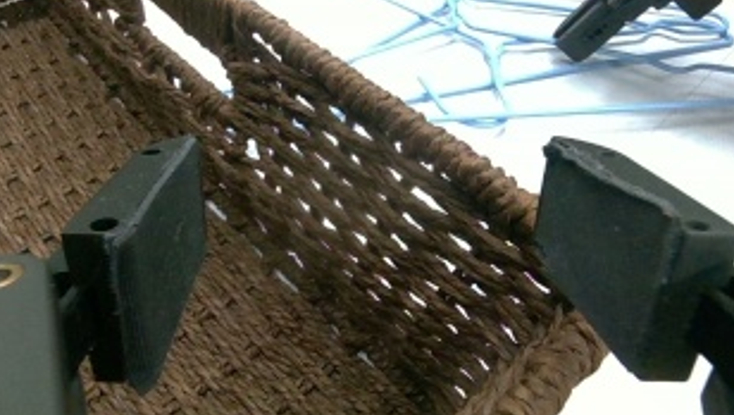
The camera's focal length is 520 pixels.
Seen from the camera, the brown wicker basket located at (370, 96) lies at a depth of 15 centimeters.
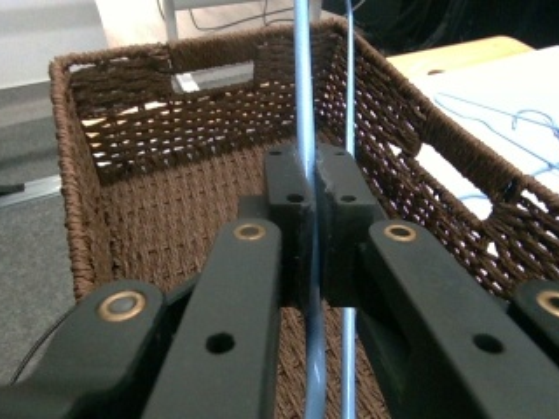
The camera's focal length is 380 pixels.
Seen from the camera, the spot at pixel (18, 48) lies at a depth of 137 centimeters.
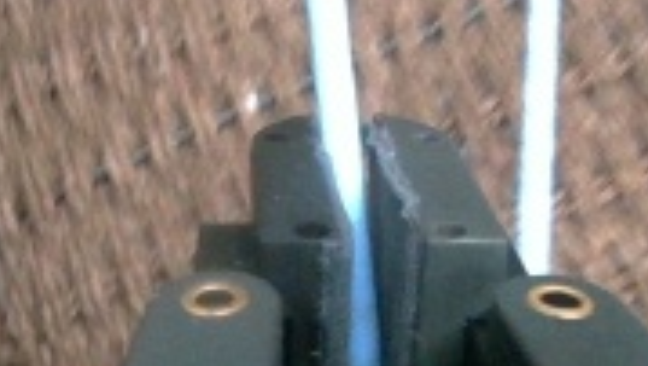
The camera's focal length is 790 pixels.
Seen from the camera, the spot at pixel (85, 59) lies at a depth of 20 centimeters.
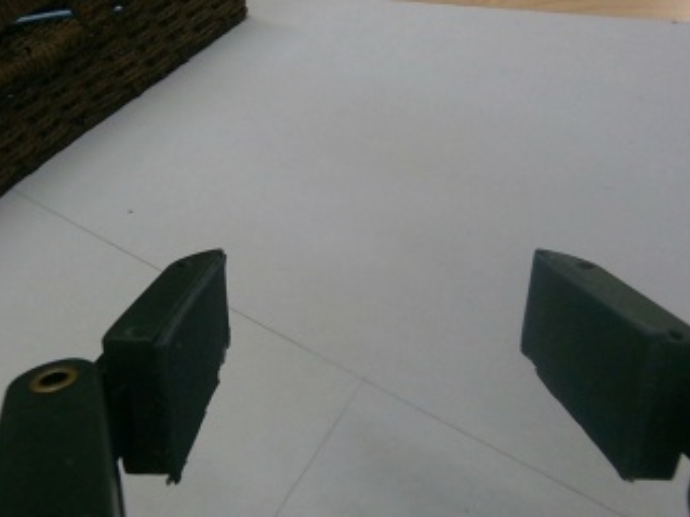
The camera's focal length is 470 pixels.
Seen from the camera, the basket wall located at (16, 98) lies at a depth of 30 centimeters.
